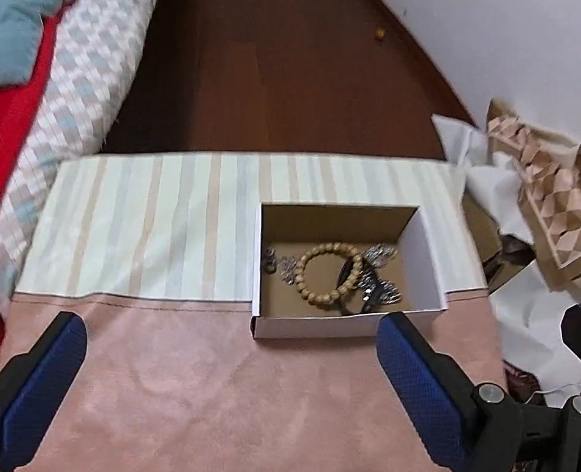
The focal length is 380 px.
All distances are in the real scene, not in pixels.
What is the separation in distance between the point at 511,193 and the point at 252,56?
109.6 centimetres

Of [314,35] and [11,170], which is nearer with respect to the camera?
[11,170]

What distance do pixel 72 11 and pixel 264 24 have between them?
43.47 inches

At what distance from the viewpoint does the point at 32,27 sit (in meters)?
0.506

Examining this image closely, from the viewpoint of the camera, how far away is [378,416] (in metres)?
0.336

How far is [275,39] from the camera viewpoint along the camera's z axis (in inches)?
57.87

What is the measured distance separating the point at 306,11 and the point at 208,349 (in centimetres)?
183.3

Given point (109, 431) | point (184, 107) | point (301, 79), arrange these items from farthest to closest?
point (301, 79)
point (184, 107)
point (109, 431)

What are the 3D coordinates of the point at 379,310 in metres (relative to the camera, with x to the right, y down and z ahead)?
(0.098, 0.081, 0.393)

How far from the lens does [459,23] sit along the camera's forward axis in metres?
1.118

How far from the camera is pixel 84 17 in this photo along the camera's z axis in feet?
2.055

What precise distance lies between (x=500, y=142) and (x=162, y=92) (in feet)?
3.669

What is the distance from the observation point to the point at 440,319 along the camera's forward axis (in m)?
0.396

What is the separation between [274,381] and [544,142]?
91.2 centimetres

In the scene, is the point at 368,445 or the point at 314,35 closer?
the point at 368,445

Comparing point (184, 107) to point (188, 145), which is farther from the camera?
point (184, 107)

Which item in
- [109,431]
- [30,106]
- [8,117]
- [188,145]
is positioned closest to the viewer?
[109,431]

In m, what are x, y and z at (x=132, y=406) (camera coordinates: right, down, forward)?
(-0.146, 0.169, 0.312)

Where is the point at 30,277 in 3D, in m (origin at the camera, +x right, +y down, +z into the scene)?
(-0.302, 0.055, 0.360)

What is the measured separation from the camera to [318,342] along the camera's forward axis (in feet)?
1.216

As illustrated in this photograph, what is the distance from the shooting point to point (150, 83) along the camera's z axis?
4.058 feet

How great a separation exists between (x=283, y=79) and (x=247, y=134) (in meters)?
0.339

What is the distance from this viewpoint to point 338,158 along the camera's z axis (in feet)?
1.660
